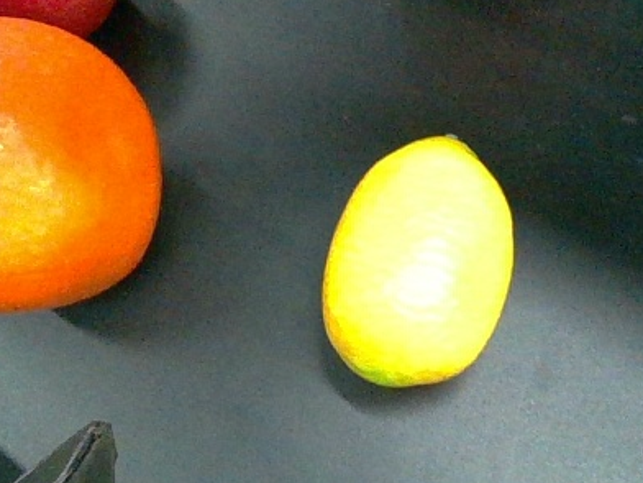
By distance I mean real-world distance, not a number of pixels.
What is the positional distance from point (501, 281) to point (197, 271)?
112 millimetres

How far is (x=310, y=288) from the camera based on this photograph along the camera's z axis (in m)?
0.235

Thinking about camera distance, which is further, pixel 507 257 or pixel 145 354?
pixel 145 354

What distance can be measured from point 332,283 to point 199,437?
0.246 ft

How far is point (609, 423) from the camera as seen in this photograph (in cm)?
20.3

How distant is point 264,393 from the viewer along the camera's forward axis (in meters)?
0.221

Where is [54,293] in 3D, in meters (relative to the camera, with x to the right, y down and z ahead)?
(-0.082, 0.016, 0.198)

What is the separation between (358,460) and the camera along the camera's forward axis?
208mm

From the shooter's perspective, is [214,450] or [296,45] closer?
[214,450]

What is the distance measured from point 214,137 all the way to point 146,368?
97mm

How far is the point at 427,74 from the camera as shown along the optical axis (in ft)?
0.876

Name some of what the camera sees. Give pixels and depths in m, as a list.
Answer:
- yellow lemon (419,265): 0.180 m

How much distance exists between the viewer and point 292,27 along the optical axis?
0.936ft

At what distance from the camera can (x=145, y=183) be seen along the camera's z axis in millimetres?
212

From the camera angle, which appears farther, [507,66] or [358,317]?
[507,66]

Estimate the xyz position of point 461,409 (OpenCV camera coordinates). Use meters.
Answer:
(0.046, 0.055, 0.210)

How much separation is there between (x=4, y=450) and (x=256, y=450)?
0.301ft

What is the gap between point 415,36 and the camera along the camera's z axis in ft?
0.903
